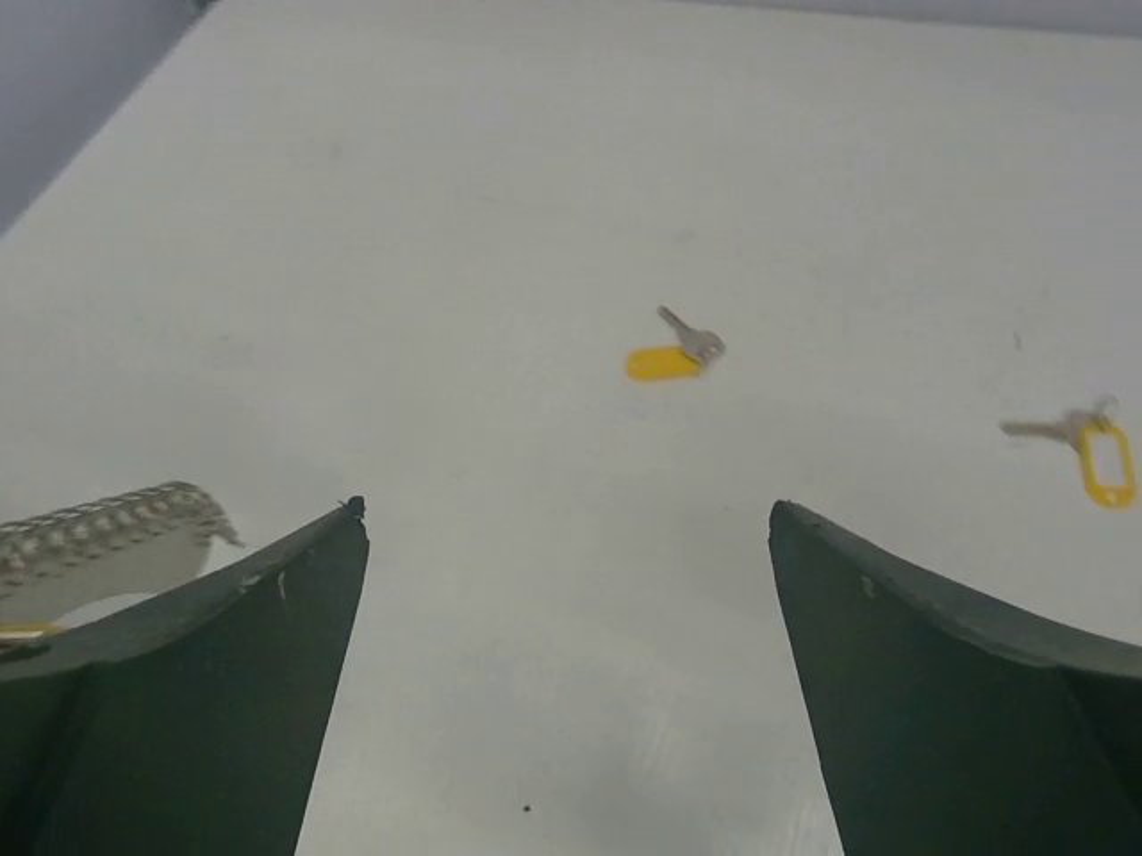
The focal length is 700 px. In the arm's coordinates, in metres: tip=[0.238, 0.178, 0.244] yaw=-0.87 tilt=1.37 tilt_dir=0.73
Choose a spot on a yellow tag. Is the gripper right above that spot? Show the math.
Yellow tag: at (1103, 450)
Where the gripper would land: (650, 683)
Offset right in the image ≈ 0.248 m
Offset up in the image ≈ 0.110 m
Image right, in the arm's axes = (cos(yaw), sin(yaw)) = (cos(-0.87), sin(-0.87)) = (0.645, -0.764)
Image up, in the arm's axes = (-sin(yaw), cos(yaw)) = (0.764, 0.645)
Move = offset right × image right + offset up × image up = 0.248 × (0.645, -0.764) + 0.110 × (0.764, 0.645) = (0.244, -0.119) m
Goal = tip + move = (0.238, 0.178) + (0.244, -0.119) = (0.482, 0.059) m
Length of the move = √(0.244² + (-0.119)²) = 0.271 m
Lined up (within 0.02 m)? 0.271 ≥ 0.02, so no
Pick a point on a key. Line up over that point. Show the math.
Key: at (703, 346)
Where the gripper would land: (650, 683)
Offset right in the image ≈ 0.044 m
Offset up in the image ≈ 0.200 m
Image right, in the arm's axes = (cos(yaw), sin(yaw)) = (cos(-0.87), sin(-0.87)) = (0.645, -0.764)
Image up, in the arm's axes = (-sin(yaw), cos(yaw)) = (0.764, 0.645)
Move = offset right × image right + offset up × image up = 0.044 × (0.645, -0.764) + 0.200 × (0.764, 0.645) = (0.181, 0.095) m
Goal = tip + move = (0.238, 0.178) + (0.181, 0.095) = (0.419, 0.273) m
Length of the move = √(0.181² + 0.095²) = 0.204 m
Already lined up (within 0.02 m)? 0.204 ≥ 0.02, so no
